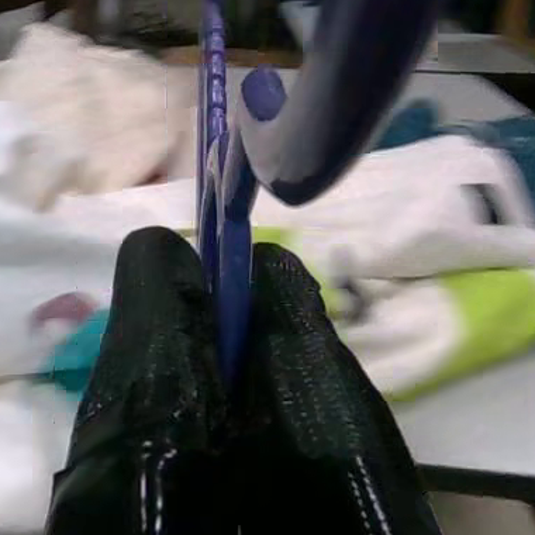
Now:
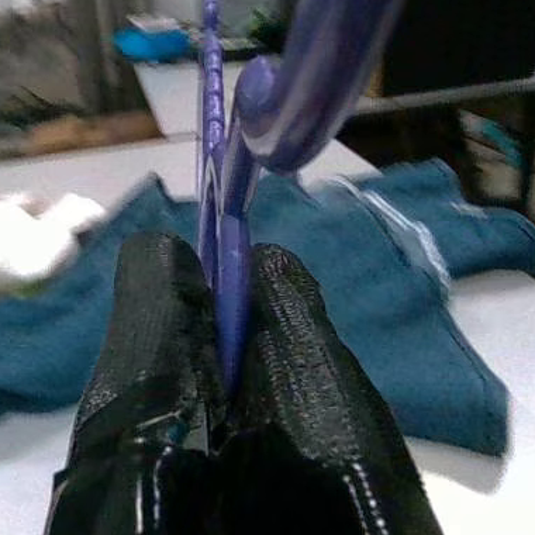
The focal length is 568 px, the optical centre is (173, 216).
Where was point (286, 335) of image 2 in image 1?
on the gripper
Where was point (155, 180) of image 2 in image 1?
hidden
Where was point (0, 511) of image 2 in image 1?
hidden
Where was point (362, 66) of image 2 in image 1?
on the gripper
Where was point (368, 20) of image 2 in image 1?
on the gripper
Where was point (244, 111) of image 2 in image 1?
on the gripper
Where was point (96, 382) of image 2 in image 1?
on the gripper
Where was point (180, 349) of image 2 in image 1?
on the gripper
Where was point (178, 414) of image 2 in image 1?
on the gripper
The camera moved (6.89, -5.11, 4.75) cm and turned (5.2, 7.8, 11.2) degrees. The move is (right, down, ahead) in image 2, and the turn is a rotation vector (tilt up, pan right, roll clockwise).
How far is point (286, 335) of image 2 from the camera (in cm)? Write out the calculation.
In image 1: it moves with the camera, so can't triangulate
Depth ≈ 6.7 cm
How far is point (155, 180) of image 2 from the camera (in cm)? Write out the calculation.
In image 1: hidden, so can't triangulate
Depth ≈ 50.8 cm
